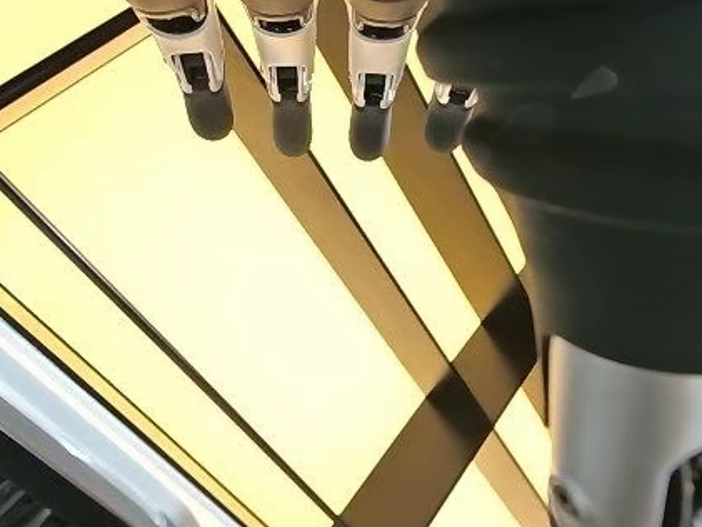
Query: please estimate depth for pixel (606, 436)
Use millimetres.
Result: 75 mm from the camera.
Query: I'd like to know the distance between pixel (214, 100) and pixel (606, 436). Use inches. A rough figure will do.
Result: roughly 5 in
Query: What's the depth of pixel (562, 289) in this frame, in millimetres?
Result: Looks like 68 mm.
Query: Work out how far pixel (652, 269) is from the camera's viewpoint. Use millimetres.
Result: Pixel (652, 269) sits about 60 mm away.
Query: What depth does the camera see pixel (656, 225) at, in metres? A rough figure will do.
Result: I'd say 0.06 m.
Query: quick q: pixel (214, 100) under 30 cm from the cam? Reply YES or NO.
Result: YES
